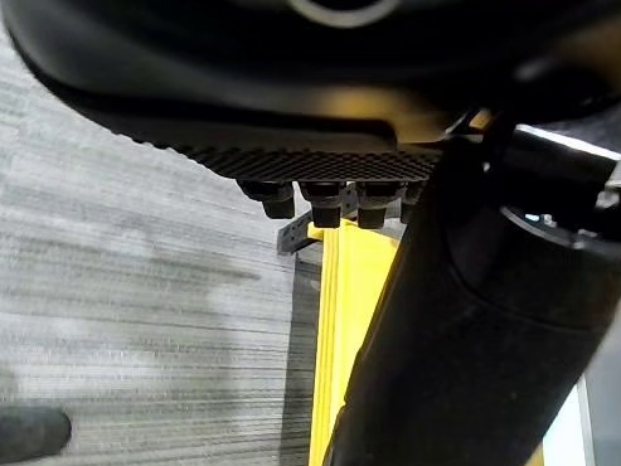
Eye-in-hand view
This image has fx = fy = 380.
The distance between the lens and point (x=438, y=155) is 0.073 meters.
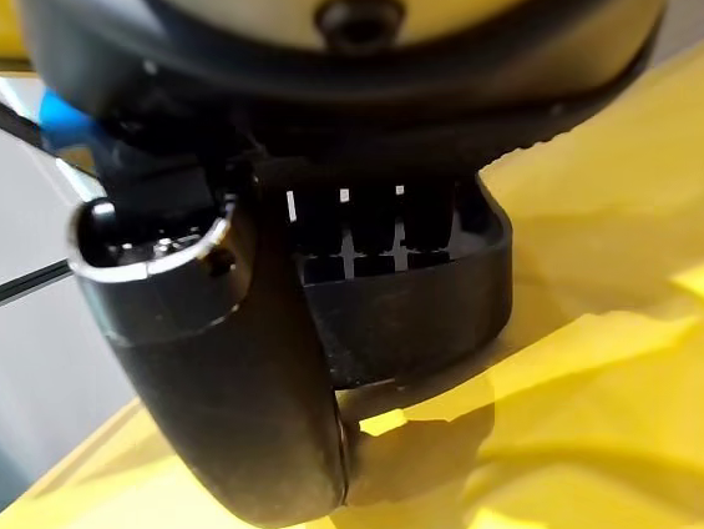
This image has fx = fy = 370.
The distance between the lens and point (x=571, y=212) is 0.180 meters.
